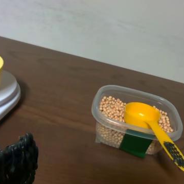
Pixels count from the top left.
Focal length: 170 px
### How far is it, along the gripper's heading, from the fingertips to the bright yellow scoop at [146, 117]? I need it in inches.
6.8 inches

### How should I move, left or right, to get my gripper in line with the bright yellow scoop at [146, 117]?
Right

